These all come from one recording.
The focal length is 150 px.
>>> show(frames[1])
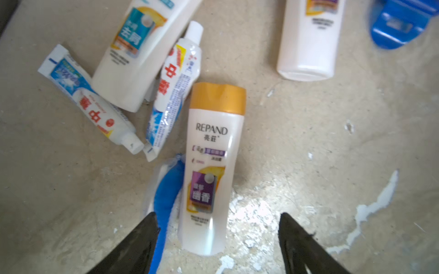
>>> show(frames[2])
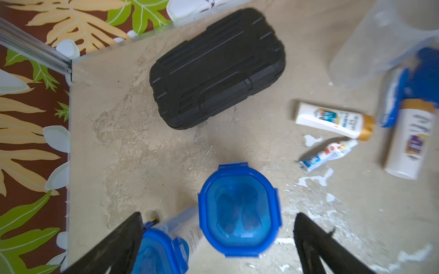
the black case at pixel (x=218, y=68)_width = 5.5 in
